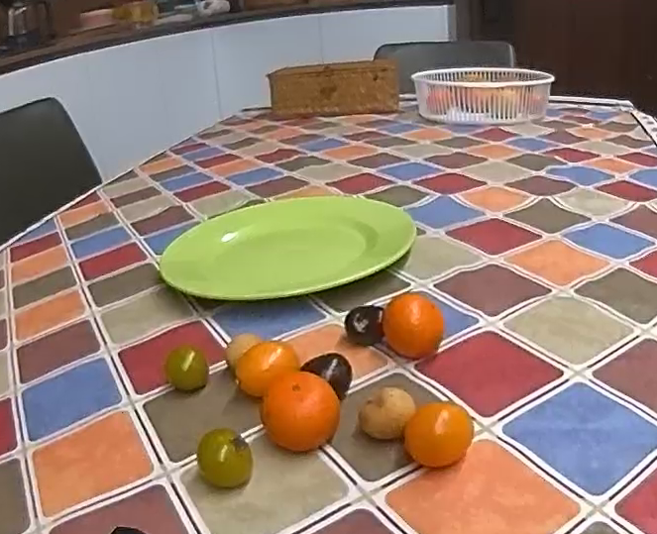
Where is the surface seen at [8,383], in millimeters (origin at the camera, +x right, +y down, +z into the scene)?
(-239, 77, 403)

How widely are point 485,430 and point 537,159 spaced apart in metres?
0.573

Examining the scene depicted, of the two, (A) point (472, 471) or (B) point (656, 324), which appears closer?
(A) point (472, 471)

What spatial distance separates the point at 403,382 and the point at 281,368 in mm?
71

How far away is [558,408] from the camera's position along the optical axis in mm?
309

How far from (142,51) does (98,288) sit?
1.497 meters

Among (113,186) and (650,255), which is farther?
(113,186)

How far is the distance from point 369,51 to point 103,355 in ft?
6.407

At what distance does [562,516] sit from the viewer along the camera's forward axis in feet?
0.783

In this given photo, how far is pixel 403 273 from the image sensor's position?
48.4 centimetres

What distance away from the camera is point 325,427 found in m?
0.295

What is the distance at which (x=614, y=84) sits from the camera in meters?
2.361

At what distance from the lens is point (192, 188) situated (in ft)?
2.653

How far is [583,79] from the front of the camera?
2.396 m

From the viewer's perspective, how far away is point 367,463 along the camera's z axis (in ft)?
0.950

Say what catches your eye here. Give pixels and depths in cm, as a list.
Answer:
- empty green plate (287, 247): 55.3 cm

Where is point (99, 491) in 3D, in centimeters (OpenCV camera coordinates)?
(-12.3, 11.2, 28.9)
